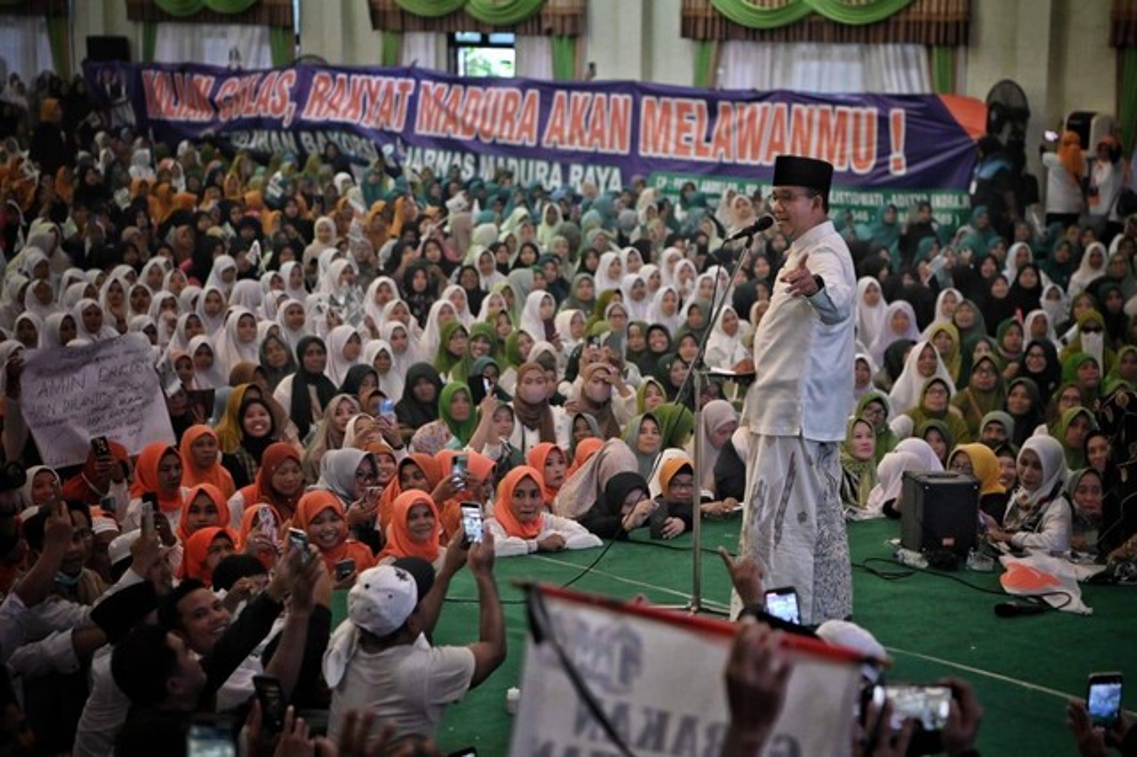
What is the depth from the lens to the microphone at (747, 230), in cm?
505.1
